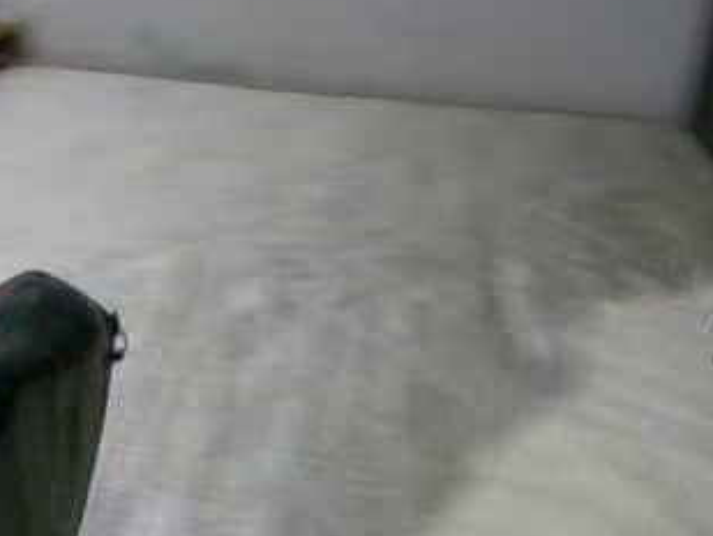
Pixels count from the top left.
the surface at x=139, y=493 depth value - 0.64 m
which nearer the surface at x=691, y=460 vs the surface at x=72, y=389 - The surface at x=72, y=389
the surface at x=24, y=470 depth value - 0.07 m
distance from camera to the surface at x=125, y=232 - 0.98 m
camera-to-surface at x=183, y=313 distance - 0.85 m
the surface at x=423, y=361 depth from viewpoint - 0.81 m
